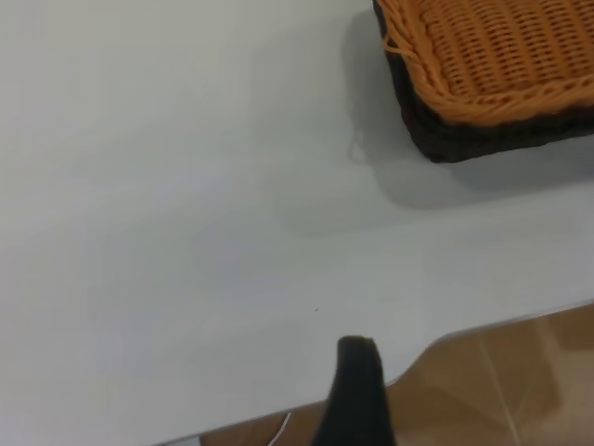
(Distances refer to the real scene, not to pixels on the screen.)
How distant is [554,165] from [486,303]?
13.4 centimetres

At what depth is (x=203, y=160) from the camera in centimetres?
52.6

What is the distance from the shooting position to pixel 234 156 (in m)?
0.527

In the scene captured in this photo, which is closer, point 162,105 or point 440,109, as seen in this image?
point 440,109

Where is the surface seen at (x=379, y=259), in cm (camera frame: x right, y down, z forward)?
(6.3, 2.8, 48.5)

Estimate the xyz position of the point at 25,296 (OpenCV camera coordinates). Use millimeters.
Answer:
(-204, 55, 480)

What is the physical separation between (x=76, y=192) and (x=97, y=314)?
0.107 m

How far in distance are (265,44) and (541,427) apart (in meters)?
1.033

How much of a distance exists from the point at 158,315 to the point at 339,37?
0.962ft

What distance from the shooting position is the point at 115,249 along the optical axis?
49.4 cm

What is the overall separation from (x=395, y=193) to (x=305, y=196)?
72mm

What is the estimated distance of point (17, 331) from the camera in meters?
0.468

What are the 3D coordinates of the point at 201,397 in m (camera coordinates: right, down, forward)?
(-0.067, 0.123, 0.445)

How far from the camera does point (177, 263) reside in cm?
48.8

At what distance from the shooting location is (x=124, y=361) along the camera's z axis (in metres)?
0.458

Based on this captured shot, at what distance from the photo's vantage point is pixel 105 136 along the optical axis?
21.13 inches

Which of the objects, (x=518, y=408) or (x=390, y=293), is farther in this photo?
(x=518, y=408)

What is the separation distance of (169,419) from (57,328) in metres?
0.110

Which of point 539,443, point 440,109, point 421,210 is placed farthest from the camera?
point 539,443

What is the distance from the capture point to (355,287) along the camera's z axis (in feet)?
1.562

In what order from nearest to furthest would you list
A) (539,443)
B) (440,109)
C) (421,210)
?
(440,109) → (421,210) → (539,443)

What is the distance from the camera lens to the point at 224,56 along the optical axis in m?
0.568

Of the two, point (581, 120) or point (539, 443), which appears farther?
point (539, 443)
